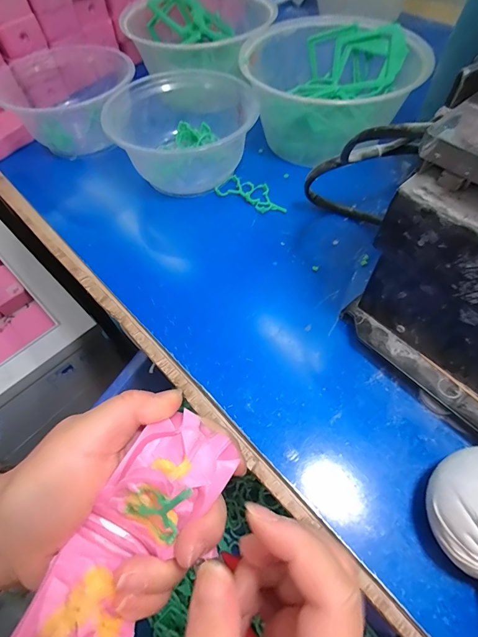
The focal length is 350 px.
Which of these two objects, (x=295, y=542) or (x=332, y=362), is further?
(x=332, y=362)

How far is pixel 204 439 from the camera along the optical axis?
0.176 metres

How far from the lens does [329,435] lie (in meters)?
0.209

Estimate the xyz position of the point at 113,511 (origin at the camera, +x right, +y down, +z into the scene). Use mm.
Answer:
(-59, 91, 163)

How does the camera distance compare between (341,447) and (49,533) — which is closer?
(49,533)

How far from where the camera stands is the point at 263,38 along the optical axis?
0.341 metres

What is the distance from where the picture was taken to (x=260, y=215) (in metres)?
0.311

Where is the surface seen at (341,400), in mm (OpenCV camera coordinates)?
(65, 52, 220)

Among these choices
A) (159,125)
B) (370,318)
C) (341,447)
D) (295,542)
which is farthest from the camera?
(159,125)

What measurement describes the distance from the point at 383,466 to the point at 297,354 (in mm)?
84

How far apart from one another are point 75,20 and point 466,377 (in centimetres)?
54.0

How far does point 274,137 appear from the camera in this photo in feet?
1.132

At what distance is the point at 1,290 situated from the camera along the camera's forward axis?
0.509 m

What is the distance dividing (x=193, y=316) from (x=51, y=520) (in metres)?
0.148

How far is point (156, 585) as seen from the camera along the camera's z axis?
15.7cm

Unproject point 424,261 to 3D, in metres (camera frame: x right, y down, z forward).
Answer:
(0.091, -0.028, 0.170)

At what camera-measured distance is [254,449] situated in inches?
8.27

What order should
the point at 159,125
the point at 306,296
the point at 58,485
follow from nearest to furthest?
the point at 58,485, the point at 306,296, the point at 159,125

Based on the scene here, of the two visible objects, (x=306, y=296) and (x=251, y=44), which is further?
(x=251, y=44)

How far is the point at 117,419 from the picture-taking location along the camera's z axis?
0.166m

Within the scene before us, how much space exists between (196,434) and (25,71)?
0.428 metres

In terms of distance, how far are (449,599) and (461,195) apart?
0.621 feet

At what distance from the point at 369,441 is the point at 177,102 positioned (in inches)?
14.00
